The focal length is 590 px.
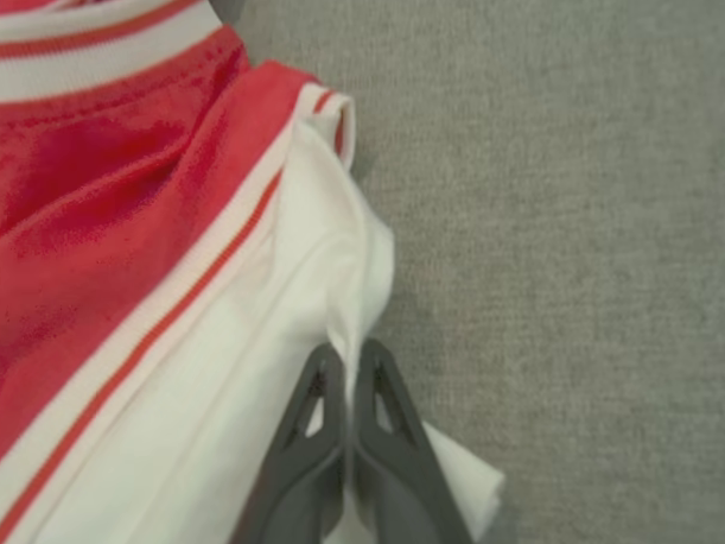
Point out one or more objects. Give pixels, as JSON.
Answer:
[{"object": "white cloth", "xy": [158, 505]}]

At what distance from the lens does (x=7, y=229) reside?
0.138 m

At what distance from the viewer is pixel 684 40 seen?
150mm

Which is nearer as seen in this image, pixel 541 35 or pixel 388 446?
pixel 388 446

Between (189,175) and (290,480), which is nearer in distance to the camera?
(290,480)

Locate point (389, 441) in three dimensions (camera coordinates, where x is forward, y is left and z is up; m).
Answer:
(0.079, -0.003, -0.023)

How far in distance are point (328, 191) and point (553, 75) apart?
7.2 centimetres

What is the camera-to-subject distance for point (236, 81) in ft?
0.525

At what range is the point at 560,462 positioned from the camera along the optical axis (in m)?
0.111

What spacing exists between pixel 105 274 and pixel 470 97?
101mm

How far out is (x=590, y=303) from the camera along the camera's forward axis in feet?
0.406

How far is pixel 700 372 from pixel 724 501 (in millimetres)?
23

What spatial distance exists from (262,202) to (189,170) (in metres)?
0.022

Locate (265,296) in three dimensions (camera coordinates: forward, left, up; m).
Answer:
(0.118, 0.020, -0.005)

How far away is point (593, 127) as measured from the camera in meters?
0.144

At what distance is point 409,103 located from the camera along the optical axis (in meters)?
0.160

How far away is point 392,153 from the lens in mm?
153

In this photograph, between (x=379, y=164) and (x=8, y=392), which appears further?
(x=379, y=164)
